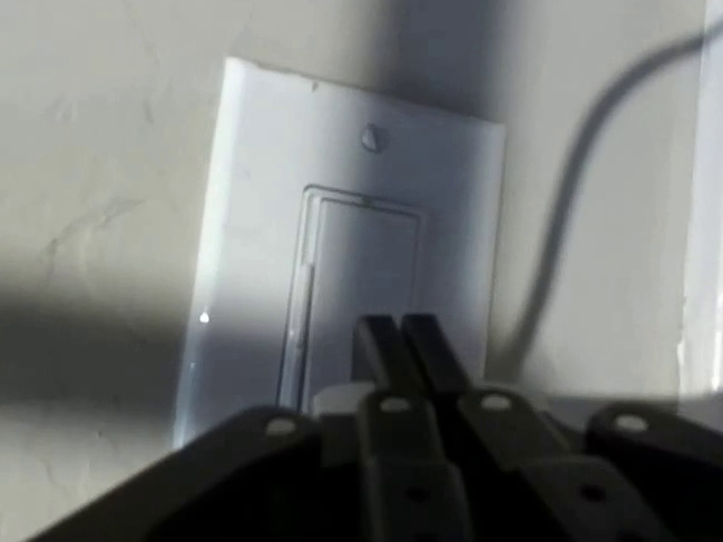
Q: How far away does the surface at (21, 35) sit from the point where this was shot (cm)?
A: 17.9
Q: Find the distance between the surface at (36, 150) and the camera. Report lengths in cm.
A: 17.9
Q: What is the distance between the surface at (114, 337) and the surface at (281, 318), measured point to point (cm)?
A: 4.1
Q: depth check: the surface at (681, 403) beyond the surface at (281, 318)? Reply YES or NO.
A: YES
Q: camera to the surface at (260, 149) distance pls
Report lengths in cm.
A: 20.0
